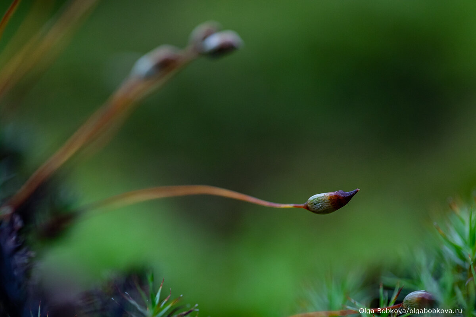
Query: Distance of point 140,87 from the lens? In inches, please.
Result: approximately 2.5 inches
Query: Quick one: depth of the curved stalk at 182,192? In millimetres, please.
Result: approximately 53 millimetres
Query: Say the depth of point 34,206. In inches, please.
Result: approximately 2.1 inches
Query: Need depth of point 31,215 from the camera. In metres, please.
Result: approximately 0.053 metres
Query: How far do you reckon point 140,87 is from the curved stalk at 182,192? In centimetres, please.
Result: approximately 1.5 centimetres
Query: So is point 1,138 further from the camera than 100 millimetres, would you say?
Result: no
